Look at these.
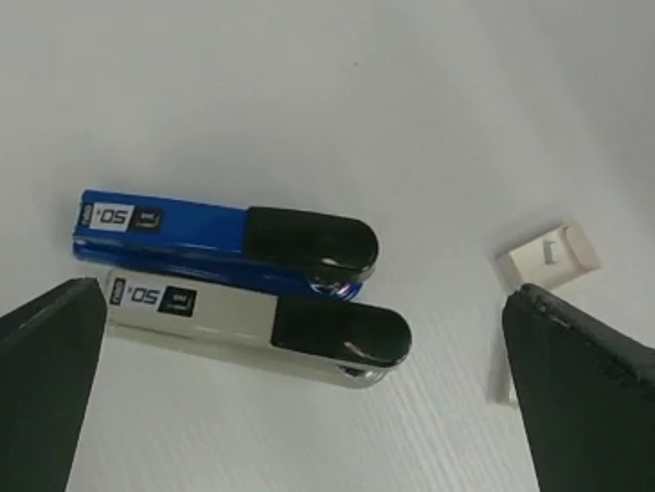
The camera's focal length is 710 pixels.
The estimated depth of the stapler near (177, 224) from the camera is 0.330 metres.
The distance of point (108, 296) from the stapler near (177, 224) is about 0.046 metres.
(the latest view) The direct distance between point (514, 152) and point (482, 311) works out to 0.102 metres.
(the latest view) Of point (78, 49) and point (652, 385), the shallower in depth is point (652, 385).
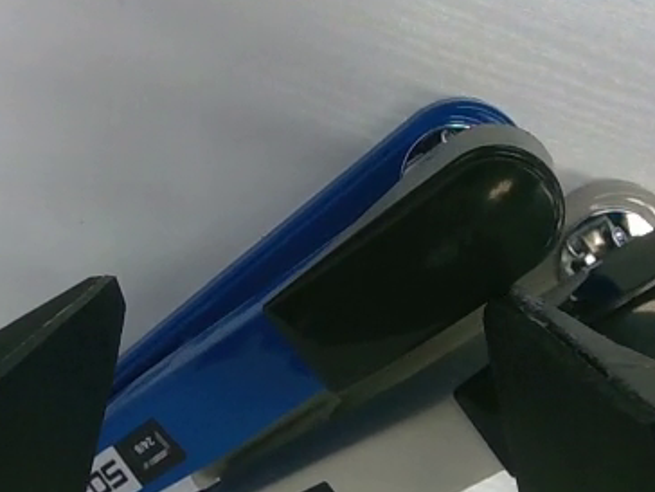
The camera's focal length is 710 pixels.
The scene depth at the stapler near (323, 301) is 0.148 metres.
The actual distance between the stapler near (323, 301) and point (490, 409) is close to 0.043 metres.
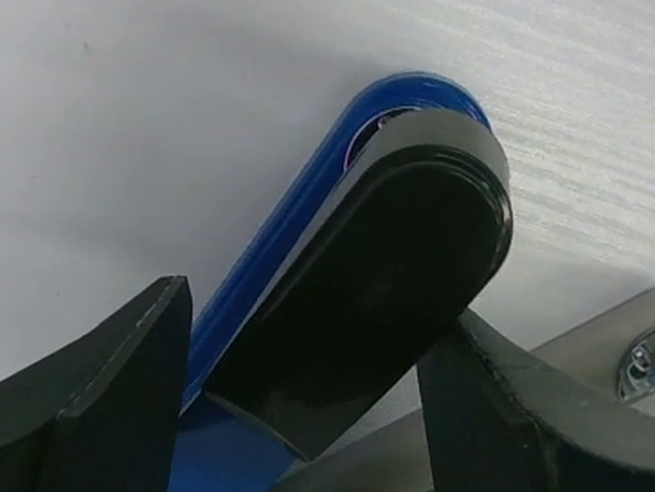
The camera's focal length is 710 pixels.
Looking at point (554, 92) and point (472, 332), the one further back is point (554, 92).
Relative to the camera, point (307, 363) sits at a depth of 0.125 metres.
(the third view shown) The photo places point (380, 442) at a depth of 0.186 metres.
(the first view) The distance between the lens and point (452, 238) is 0.410 metres.
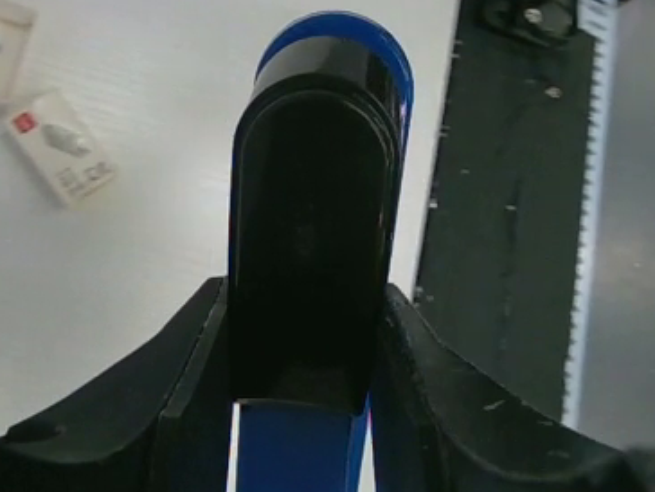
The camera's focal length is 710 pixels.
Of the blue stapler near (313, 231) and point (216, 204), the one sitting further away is point (216, 204).
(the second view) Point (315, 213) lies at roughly 0.193 metres from the camera.
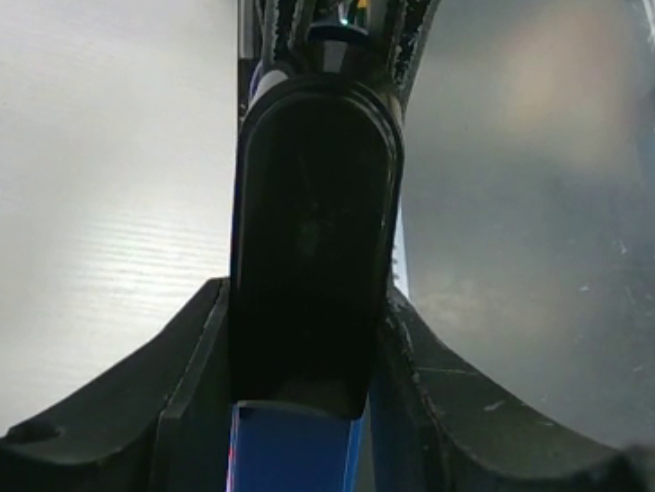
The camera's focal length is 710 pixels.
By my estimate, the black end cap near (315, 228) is 0.114 metres from the camera.
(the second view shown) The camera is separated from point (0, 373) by 0.094 metres.
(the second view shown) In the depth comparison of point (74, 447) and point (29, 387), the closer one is point (29, 387).
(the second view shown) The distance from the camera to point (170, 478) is 0.171 metres.
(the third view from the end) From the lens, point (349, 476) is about 0.184 metres away.
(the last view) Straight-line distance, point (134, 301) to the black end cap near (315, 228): 0.306 metres.
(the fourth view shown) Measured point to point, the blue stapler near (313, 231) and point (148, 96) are 0.286 metres apart.
